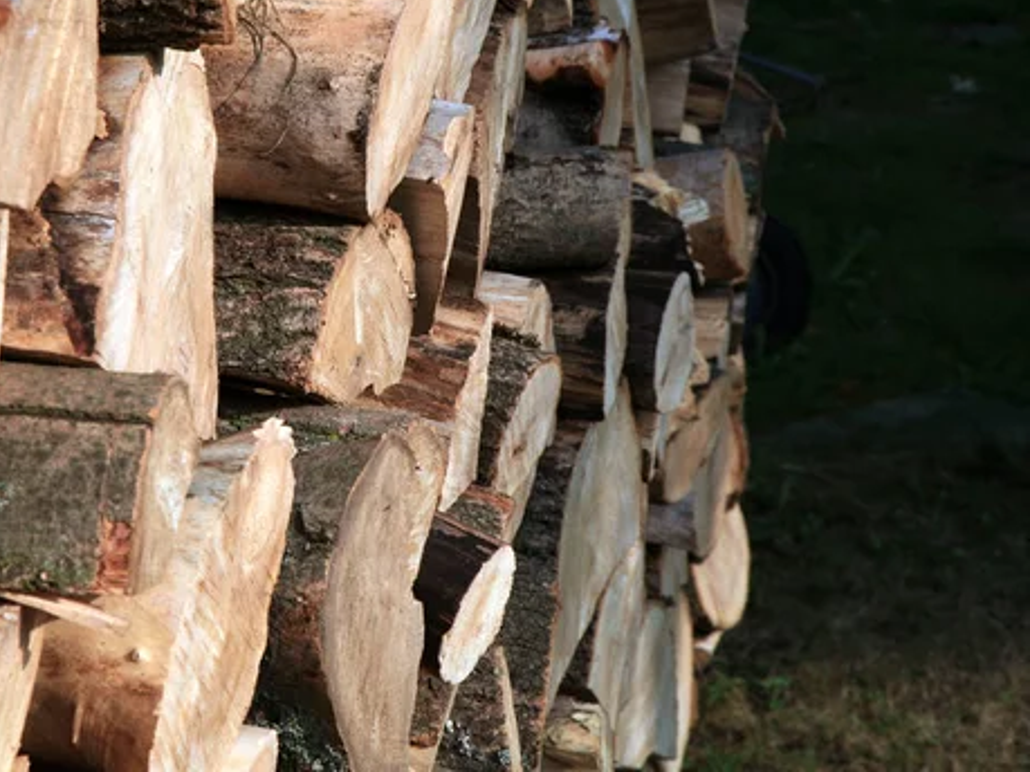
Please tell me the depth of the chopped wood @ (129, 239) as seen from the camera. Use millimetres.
About 1472 millimetres
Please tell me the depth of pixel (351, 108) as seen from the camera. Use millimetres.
About 1660 millimetres
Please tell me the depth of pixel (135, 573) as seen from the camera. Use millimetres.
About 1353 millimetres
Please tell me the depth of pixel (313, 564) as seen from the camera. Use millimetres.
About 1605 millimetres
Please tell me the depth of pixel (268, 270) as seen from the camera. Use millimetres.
About 1723 millimetres
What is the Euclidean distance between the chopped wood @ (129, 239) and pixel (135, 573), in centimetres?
About 20.4 centimetres
